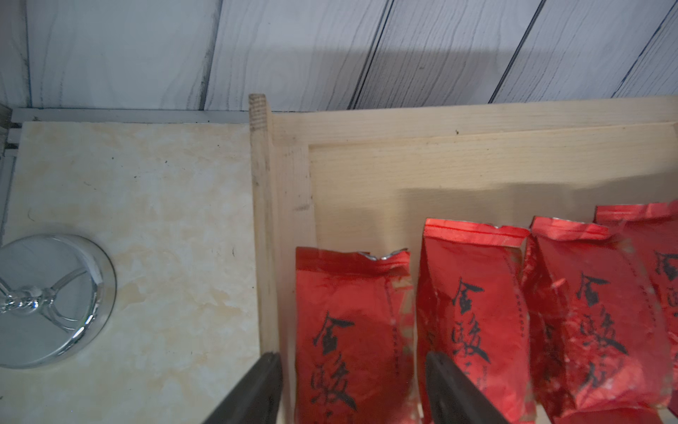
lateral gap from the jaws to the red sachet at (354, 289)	right: 3 mm
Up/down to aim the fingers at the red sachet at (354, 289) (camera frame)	up
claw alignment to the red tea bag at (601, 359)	right: 114 mm, down: 10 mm
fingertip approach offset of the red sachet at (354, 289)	11 mm
